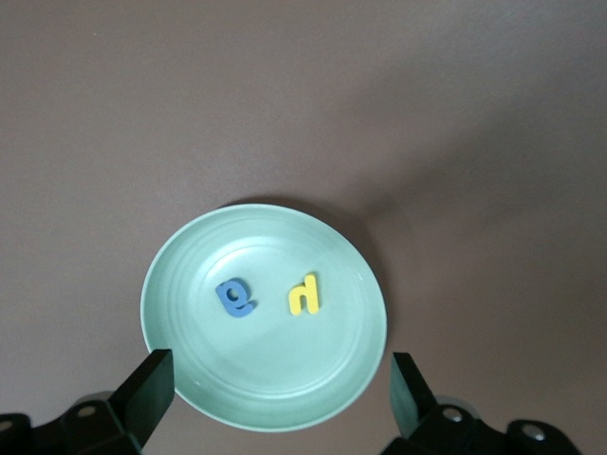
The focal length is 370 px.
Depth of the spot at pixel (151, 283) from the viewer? Roughly 29.6 cm.
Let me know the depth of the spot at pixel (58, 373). I'd estimate 35.1 cm.
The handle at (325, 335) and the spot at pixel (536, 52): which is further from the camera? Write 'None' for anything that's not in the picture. None
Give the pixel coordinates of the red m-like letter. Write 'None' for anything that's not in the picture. None
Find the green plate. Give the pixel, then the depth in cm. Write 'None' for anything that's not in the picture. (275, 379), 32.6 cm
